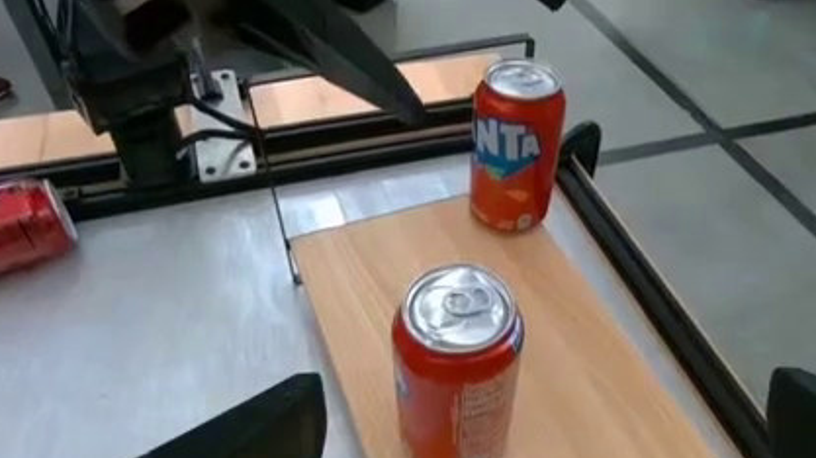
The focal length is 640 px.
<question>How far does the hand need to go straight ahead to be even with the orange can at x=517, y=145? Use a full sentence.</question>
<answer>Ignoring sideways offset, the orange can at x=517, y=145 is ahead of the fingertips along the gripper's pointing direction by 35.7 cm.</answer>
<question>how much up/down does the arm need to go, in the tool frame, to face the orange can at x=517, y=145 straight on
Use a full sentence.</question>
<answer>In the gripper frame, the vertical correction needed to align with the orange can at x=517, y=145 is 0.5 cm up.</answer>
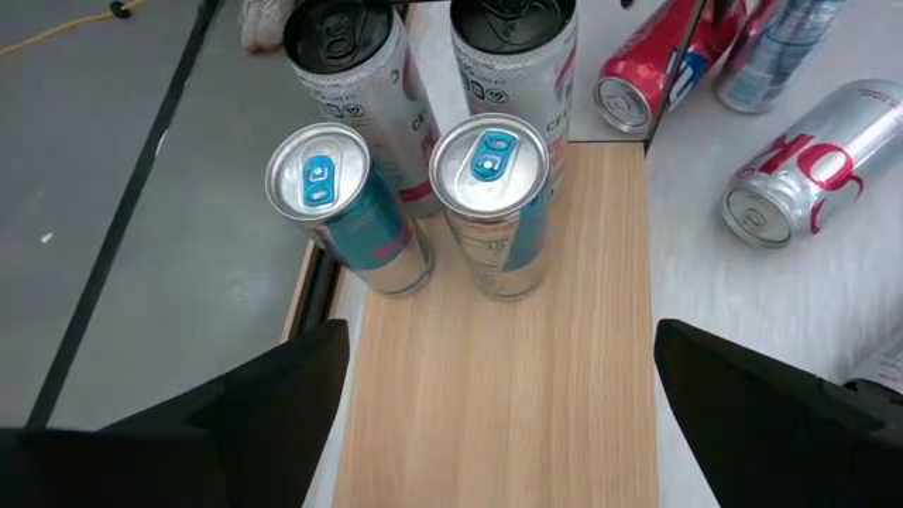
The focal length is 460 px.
<question>How far does the hand need to go straight ahead to be even with the board at x=502, y=409? Use a full sentence.</question>
<answer>Ignoring sideways offset, the board at x=502, y=409 is ahead of the fingertips along the gripper's pointing direction by 13.8 cm.</answer>
<question>how much up/down does the arm need to go, in the tool frame, to face the board at x=502, y=409 straight on
Use a full sentence.</question>
<answer>In the gripper frame, the vertical correction needed to align with the board at x=502, y=409 is 12.9 cm down.</answer>
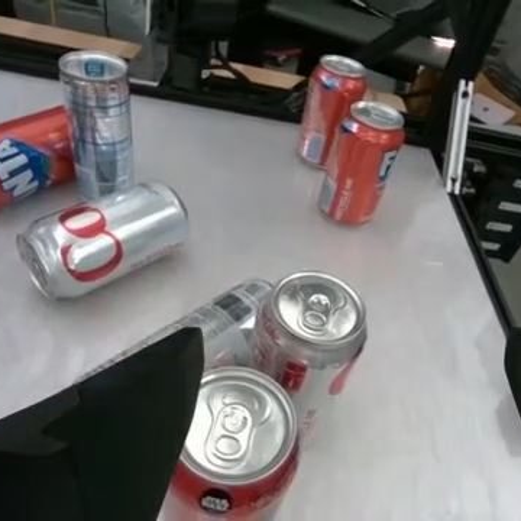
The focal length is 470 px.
<question>How far does the hand need to go straight ahead to be even with the red can at x=227, y=433? Use a full sentence.</question>
<answer>Ignoring sideways offset, the red can at x=227, y=433 is ahead of the fingertips along the gripper's pointing direction by 6.2 cm.</answer>
<question>how much up/down does the arm need to go, in the tool frame, to face the red can at x=227, y=433 straight on
Use a full sentence.</question>
<answer>In the gripper frame, the vertical correction needed to align with the red can at x=227, y=433 is 7.6 cm down.</answer>
